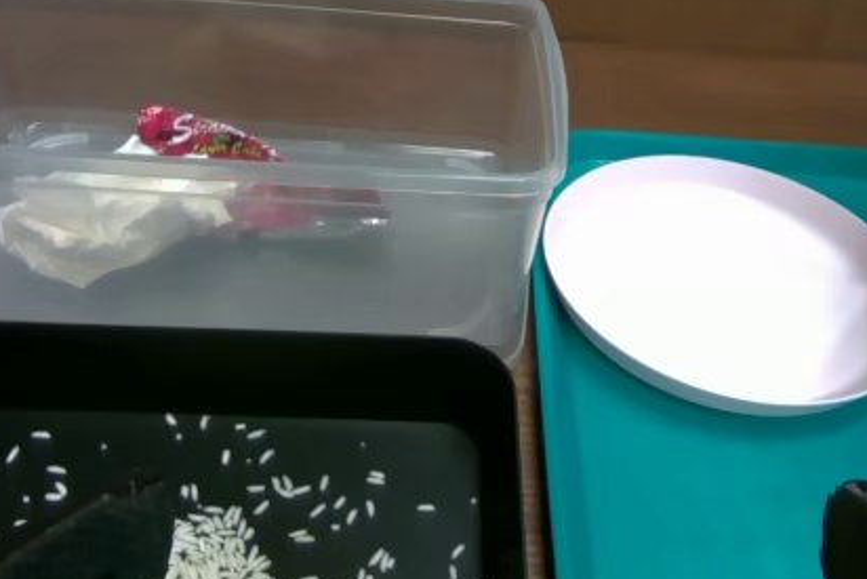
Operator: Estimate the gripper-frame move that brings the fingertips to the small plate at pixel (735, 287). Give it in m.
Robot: 0.120 m to the right / 0.092 m down / 0.240 m forward
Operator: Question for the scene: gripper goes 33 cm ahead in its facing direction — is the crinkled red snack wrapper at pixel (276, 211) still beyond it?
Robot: no
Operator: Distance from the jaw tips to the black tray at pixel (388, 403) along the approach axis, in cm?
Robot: 14.8 cm
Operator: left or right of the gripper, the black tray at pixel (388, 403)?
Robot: left
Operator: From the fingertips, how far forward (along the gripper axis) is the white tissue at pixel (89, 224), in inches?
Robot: 6.7 in
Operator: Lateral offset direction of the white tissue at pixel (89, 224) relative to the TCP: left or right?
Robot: left
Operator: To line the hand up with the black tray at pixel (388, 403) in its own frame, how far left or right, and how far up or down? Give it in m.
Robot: 0.044 m to the left / 0.095 m down
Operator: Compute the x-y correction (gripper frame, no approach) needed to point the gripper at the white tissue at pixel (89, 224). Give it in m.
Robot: 0.159 m to the left / 0.029 m down
